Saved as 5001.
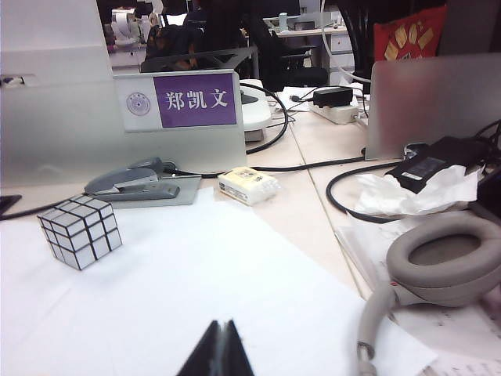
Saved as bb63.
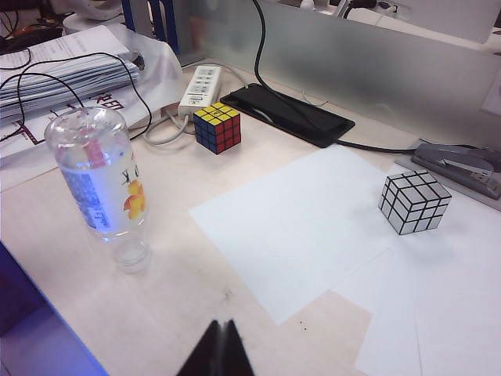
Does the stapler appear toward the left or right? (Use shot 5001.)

left

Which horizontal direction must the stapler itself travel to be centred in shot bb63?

left

